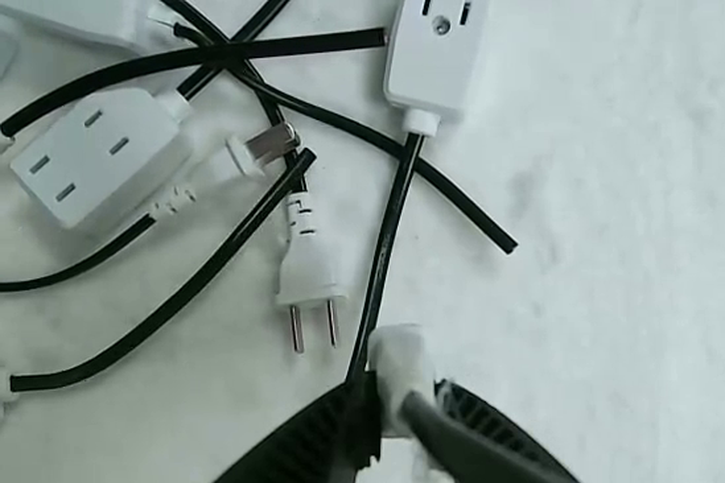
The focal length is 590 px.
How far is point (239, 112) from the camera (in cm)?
20.3
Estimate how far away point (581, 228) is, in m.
0.20
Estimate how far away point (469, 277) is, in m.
0.20
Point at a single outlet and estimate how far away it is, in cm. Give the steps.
Location: (436, 40)
Edges: (386, 43), (476, 62)
Span in pixels = √((476 − 386)² + (62 − 43)²) = 92 px
Actual span ≈ 2.8 cm
Depth = focal length × actual span / span in pixels = 590 × 2.8 / 92 = 18.0 cm
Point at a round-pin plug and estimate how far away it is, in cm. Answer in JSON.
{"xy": [310, 271], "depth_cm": 19.9}
